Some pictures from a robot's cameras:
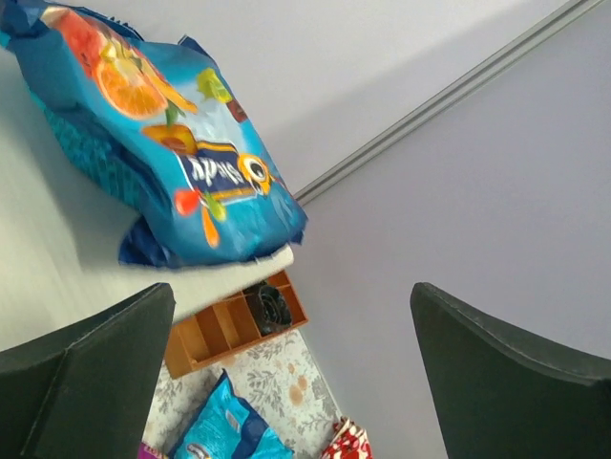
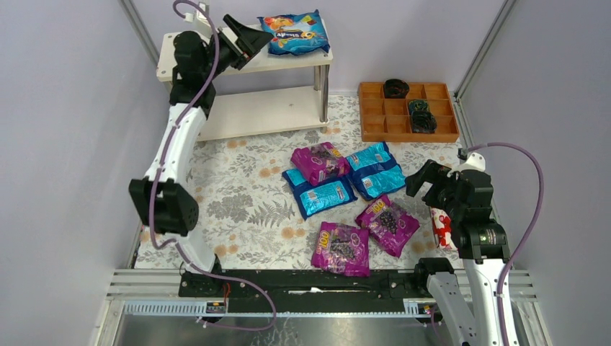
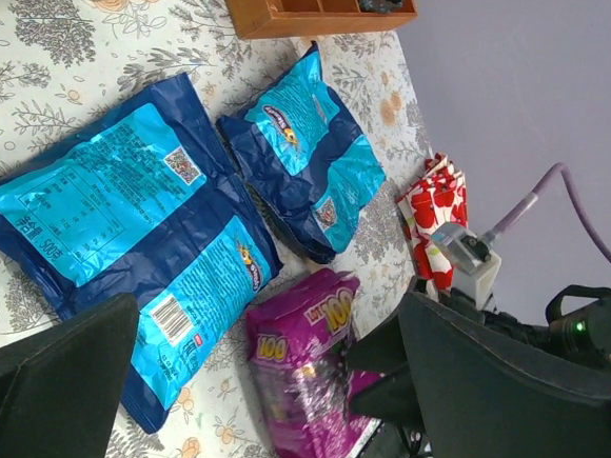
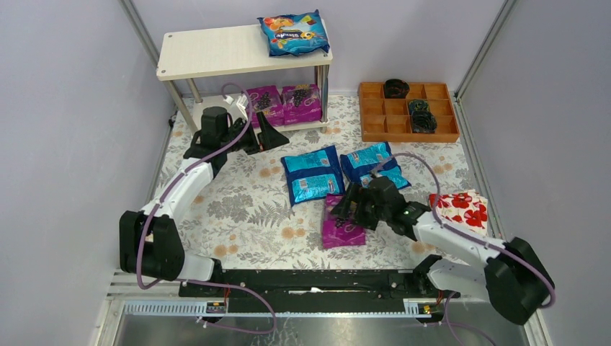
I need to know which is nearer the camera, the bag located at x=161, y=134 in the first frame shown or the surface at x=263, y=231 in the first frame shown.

the bag located at x=161, y=134 in the first frame shown

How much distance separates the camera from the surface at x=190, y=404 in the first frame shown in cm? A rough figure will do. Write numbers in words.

sixty centimetres

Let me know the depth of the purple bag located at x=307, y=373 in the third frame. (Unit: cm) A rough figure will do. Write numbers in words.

thirty-seven centimetres

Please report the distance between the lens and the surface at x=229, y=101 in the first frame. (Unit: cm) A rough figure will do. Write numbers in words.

thirty centimetres

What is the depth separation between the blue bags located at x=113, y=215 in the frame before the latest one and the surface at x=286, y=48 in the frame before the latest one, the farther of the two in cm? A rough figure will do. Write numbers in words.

twenty-two centimetres

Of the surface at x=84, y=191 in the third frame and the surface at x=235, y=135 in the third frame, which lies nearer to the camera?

the surface at x=84, y=191 in the third frame

